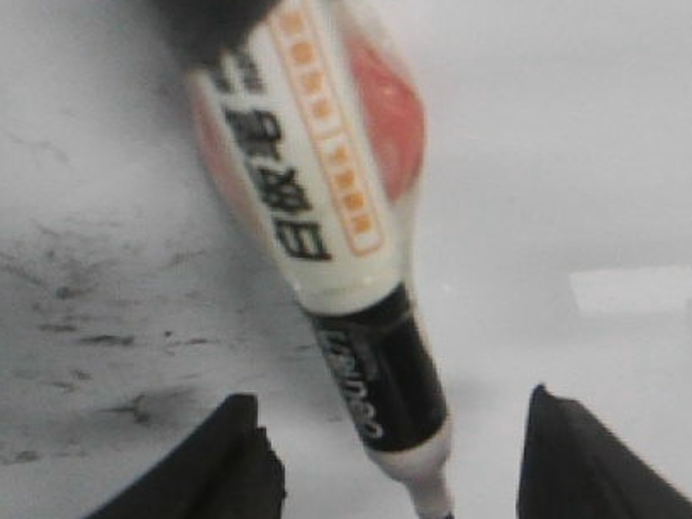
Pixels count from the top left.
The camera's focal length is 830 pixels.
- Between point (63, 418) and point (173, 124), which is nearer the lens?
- point (173, 124)
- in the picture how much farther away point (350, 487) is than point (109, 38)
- 2.2 inches
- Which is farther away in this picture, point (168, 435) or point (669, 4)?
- point (168, 435)
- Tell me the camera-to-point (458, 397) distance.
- 6.1 inches
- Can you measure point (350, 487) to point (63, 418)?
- 2.2 inches
